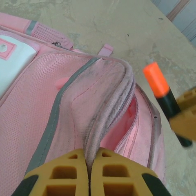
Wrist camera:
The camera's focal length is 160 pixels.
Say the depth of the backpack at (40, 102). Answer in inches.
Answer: 7.6 inches
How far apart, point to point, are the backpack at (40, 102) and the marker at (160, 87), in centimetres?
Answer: 13.7 centimetres
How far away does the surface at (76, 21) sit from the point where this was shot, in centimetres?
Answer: 42.3 centimetres
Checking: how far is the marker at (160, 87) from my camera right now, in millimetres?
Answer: 163 millimetres
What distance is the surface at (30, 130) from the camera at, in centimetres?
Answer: 17.5 centimetres
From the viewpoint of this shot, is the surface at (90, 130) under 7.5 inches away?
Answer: Yes
